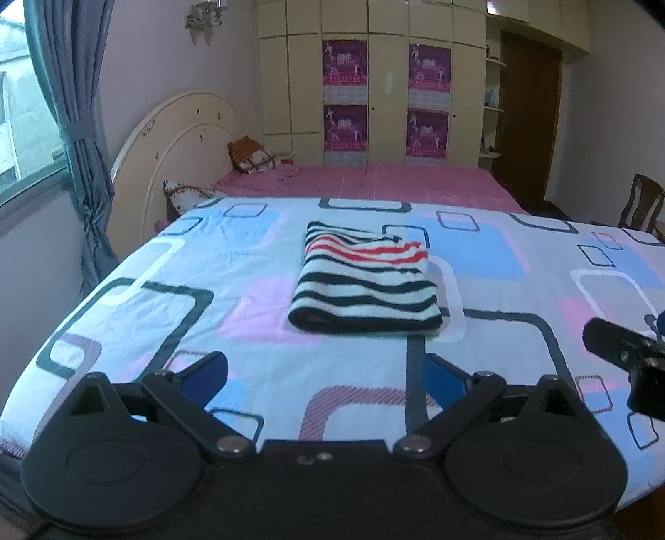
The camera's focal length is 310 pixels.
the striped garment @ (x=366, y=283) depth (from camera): 443 mm
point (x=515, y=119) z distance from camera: 2561 mm
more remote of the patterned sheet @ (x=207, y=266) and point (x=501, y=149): point (x=501, y=149)
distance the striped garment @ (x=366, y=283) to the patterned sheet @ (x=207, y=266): 310 mm
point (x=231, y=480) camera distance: 48 mm
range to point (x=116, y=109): 919 mm
